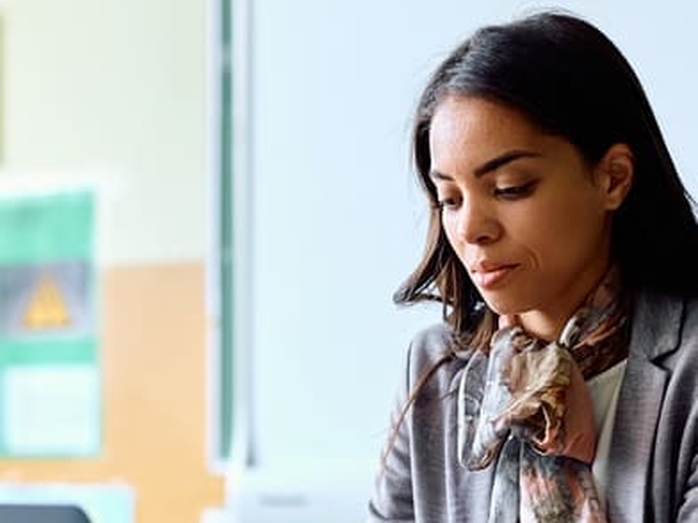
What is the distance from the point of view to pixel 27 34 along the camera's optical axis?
3529mm

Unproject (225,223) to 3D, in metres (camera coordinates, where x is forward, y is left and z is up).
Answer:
(3.24, 0.19, 0.06)

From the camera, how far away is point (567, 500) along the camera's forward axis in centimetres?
161

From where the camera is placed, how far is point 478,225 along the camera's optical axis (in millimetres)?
1631

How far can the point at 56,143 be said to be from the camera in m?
3.49

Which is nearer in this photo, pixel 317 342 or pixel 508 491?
pixel 508 491

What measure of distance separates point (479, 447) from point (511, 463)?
3cm

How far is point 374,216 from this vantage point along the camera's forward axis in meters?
3.08

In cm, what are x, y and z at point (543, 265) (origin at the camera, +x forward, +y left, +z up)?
(165, -15, 0)

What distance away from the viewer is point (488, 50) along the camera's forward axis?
1.63 metres

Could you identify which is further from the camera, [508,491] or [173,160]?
[173,160]

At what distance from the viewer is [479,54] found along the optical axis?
5.38 feet

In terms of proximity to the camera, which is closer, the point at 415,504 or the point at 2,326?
the point at 415,504

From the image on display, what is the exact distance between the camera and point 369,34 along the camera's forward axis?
10.2 feet

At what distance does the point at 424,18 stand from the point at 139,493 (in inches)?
35.0

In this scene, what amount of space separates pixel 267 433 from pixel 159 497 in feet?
0.90

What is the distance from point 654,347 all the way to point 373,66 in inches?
59.8

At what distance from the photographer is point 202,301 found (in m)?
3.31

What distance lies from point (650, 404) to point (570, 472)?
0.08 m

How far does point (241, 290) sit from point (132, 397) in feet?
0.99

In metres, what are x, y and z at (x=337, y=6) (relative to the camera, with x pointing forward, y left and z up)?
(3.13, 0.02, 0.37)
